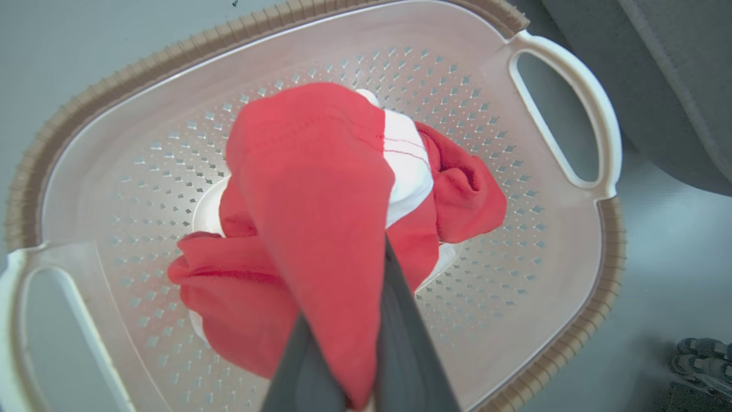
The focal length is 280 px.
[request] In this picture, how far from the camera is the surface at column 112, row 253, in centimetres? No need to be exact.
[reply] about 16cm
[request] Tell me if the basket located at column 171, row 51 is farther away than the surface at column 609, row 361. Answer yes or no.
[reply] no
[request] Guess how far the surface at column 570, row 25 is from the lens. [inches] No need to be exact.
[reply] about 12in
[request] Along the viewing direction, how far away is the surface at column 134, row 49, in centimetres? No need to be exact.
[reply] about 29cm
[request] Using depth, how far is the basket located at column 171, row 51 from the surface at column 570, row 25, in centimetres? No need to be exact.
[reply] about 39cm
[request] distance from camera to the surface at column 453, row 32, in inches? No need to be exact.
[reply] about 7in
